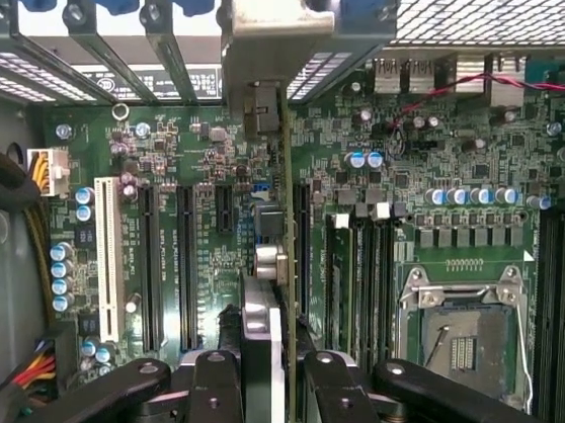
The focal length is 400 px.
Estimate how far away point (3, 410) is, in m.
0.162
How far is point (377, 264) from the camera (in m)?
0.220
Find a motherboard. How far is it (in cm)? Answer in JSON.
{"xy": [419, 203], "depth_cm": 22.2}
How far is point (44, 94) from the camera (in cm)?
18.0
